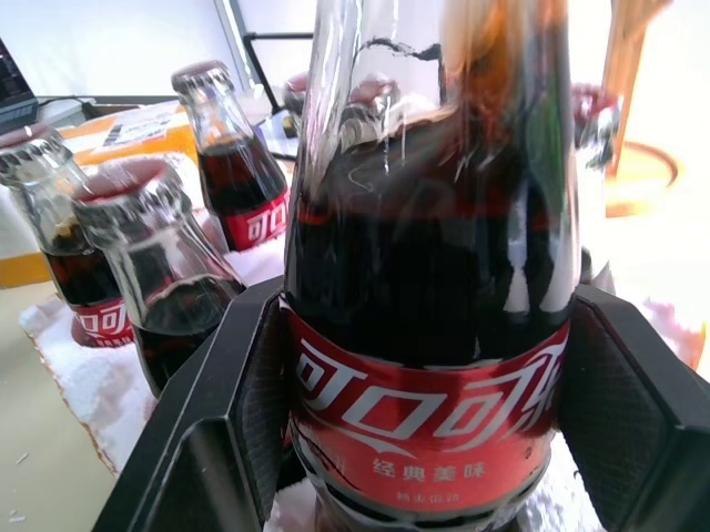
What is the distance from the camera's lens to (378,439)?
6.6 centimetres

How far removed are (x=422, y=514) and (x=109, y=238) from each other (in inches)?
4.17

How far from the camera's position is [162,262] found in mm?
131

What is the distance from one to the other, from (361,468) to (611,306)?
4.9cm

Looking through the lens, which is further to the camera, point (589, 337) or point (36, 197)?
point (36, 197)

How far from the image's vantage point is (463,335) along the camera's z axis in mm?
60

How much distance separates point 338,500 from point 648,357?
0.055 metres

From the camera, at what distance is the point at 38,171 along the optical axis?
0.180 metres

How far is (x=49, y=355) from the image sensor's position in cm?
21.0

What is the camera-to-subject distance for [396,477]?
69 millimetres

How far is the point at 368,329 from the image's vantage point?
0.205 feet

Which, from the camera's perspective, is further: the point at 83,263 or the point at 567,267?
the point at 83,263

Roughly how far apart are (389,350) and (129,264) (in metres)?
0.098

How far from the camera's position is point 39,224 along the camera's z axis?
0.192 metres

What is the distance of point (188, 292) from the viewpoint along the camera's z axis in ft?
0.455

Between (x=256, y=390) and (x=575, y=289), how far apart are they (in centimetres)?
5.2

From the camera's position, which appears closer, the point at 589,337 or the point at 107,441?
the point at 589,337

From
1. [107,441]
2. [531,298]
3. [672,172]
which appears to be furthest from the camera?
[672,172]

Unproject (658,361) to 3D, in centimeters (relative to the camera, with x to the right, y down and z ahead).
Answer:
(4.3, 1.4, 6.1)

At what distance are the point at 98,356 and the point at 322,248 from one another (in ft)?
0.598

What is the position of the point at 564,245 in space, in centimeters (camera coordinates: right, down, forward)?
(3.1, -0.3, 6.3)

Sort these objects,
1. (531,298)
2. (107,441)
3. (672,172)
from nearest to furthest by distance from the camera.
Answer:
(531,298), (107,441), (672,172)

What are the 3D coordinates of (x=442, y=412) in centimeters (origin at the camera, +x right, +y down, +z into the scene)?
(1.3, 2.1, 6.3)
